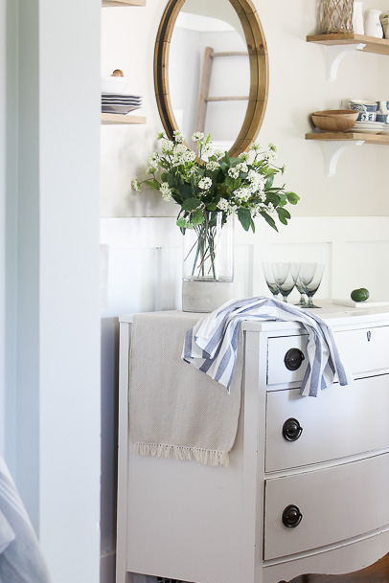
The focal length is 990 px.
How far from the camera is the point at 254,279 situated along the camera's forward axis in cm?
353

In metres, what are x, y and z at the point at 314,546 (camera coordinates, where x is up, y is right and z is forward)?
(-0.76, 0.36, 2.96)

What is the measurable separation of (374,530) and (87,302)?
1.88 meters

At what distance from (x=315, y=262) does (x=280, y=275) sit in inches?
6.6

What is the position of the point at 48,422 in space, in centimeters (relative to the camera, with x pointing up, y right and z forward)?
(-21, -24, 160)

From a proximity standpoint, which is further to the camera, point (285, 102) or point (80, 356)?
point (285, 102)

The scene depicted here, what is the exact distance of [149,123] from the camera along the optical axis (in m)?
3.17

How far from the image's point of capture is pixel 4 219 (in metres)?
1.59

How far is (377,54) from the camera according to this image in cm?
406

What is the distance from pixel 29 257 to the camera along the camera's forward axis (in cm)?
158

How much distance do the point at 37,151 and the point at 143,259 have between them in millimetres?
1649

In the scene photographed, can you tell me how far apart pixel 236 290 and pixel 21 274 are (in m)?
1.95

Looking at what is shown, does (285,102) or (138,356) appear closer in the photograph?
(138,356)

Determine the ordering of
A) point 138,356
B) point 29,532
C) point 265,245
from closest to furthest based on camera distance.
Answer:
1. point 29,532
2. point 138,356
3. point 265,245

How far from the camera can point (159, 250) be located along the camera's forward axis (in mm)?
3253

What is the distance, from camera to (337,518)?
303 centimetres

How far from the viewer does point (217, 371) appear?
109 inches

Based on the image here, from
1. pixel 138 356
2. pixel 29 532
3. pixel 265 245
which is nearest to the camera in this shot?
pixel 29 532

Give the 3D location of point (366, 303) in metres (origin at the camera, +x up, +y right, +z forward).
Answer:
(-0.04, 0.60, 3.48)

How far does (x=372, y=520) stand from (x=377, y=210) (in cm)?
145

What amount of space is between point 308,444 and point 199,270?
0.64 metres

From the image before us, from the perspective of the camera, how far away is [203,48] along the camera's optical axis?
3341 mm

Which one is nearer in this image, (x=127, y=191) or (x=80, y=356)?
(x=80, y=356)
